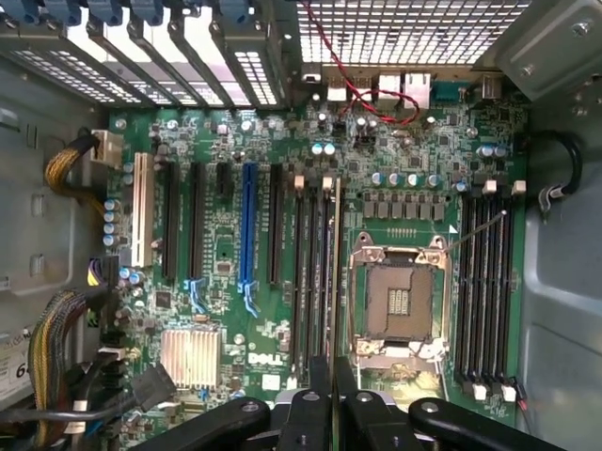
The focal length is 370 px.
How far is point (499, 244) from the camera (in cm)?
27.4
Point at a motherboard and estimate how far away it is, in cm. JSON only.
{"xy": [217, 283], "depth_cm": 29.0}
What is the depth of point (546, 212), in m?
0.257
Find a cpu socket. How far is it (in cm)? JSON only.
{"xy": [397, 301], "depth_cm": 28.0}
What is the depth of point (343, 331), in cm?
28.3
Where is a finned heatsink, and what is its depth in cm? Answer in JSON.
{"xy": [190, 357], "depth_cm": 28.3}
